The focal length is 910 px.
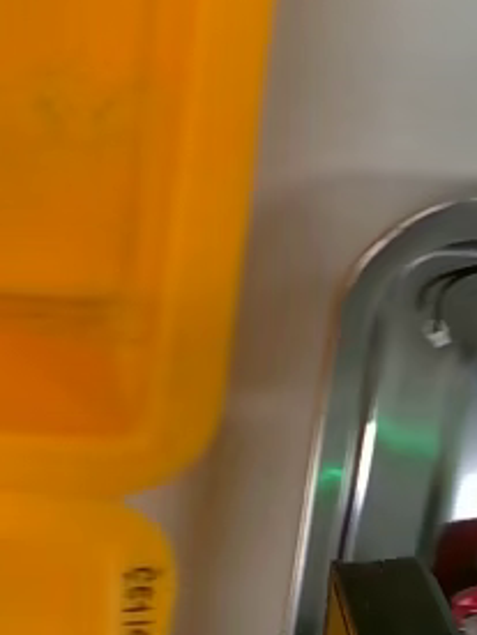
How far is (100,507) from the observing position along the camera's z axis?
0.748 feet

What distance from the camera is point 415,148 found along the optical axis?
0.27 m

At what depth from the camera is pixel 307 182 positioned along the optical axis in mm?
270

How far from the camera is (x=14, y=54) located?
23.7 cm

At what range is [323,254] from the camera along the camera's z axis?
0.28 meters

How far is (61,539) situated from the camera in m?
0.23

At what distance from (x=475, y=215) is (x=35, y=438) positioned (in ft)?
0.42

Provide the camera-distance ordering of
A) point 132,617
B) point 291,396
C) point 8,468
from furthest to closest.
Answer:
point 291,396
point 132,617
point 8,468

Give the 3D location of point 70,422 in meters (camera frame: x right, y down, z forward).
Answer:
(-0.041, 0.025, 0.225)

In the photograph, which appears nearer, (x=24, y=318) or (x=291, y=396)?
(x=24, y=318)

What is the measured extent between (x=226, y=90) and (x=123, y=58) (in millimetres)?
70

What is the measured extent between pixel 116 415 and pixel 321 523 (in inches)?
3.49

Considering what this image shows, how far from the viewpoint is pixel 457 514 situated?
333 mm

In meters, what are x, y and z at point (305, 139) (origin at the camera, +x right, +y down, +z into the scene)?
(0.019, -0.052, 0.263)

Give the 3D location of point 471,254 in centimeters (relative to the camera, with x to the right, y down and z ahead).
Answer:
(7.1, -2.0, 28.7)

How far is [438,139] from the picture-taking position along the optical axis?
270 mm

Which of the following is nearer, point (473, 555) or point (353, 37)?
point (353, 37)

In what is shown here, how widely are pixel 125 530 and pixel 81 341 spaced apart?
5.4cm

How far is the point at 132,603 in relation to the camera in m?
0.24

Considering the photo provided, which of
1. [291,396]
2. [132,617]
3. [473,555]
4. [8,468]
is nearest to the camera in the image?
[8,468]

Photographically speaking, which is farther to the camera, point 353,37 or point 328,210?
point 328,210

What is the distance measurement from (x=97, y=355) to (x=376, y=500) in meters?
0.12
